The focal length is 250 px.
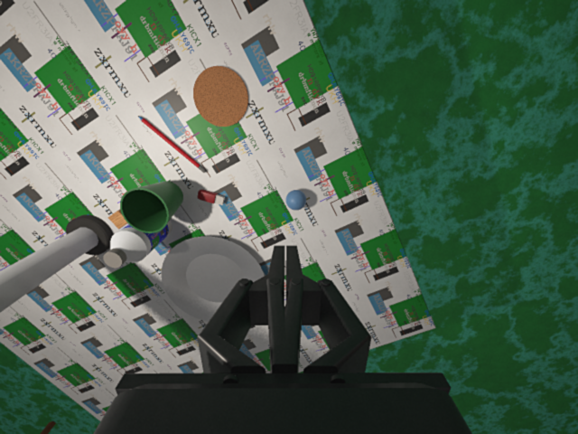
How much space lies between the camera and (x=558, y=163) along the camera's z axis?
3.641ft

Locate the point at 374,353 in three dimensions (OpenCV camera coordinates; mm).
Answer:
(535, 852, 1586)

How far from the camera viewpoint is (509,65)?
0.98 m

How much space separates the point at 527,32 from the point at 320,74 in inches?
42.11

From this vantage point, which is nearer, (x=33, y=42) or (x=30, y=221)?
(x=33, y=42)

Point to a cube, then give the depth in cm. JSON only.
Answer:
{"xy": [117, 219], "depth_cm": 50.6}

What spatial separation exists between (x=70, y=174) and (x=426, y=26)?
1210 millimetres

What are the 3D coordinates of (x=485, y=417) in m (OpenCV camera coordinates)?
(1.390, 1.416, 1.792)

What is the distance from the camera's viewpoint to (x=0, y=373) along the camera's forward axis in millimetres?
1781

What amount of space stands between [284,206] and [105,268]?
0.45 m

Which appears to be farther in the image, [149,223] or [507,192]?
[507,192]

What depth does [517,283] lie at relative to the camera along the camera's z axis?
4.445ft

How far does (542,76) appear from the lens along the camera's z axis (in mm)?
987

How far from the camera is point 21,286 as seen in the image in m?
0.38

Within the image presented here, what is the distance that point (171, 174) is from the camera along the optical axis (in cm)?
49.9

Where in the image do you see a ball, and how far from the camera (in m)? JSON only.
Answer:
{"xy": [295, 200], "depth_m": 0.470}

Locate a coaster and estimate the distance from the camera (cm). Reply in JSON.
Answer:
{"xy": [220, 96], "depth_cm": 43.8}

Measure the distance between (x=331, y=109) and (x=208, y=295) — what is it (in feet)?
1.60

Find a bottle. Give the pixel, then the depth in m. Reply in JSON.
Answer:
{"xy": [133, 245], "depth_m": 0.434}

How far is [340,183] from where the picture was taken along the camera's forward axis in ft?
1.62

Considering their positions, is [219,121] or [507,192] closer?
[219,121]

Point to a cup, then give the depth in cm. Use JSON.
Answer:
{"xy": [149, 207], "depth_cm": 49.1}

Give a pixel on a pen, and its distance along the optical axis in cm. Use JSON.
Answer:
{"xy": [172, 144], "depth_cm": 46.9}
